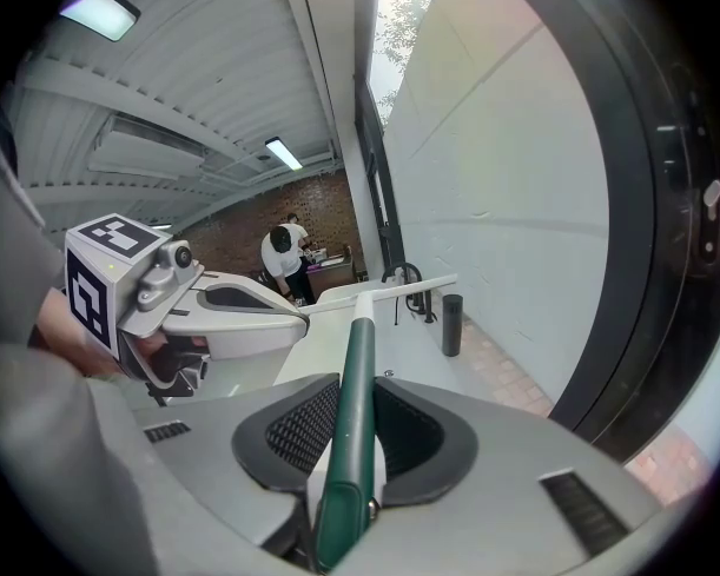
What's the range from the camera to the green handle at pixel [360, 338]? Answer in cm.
About 12.4cm.
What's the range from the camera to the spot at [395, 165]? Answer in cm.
About 123.9cm.
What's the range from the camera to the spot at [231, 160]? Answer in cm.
About 217.9cm.
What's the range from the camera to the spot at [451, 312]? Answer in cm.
About 54.9cm.
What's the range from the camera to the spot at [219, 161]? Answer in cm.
About 206.3cm.
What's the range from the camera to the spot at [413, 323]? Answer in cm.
About 91.1cm.
